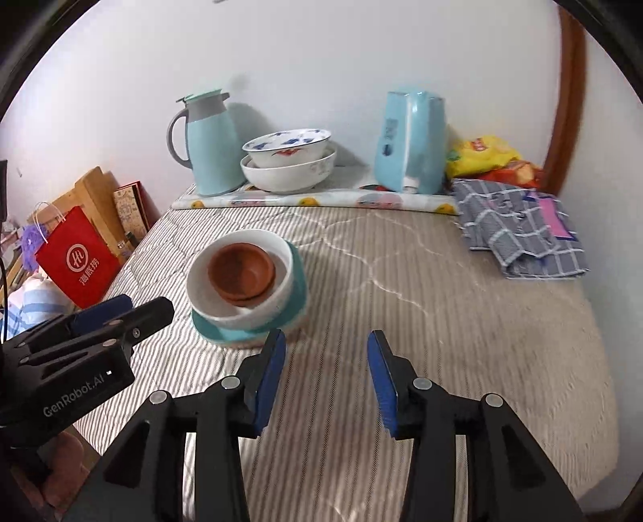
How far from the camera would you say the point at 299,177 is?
410 millimetres

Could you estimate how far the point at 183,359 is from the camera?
254 millimetres

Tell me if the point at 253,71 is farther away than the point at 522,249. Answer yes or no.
yes

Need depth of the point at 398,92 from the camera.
331 millimetres

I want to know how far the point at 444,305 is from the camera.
285 millimetres

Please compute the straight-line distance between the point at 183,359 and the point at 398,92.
520 millimetres

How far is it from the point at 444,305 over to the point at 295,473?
254 millimetres

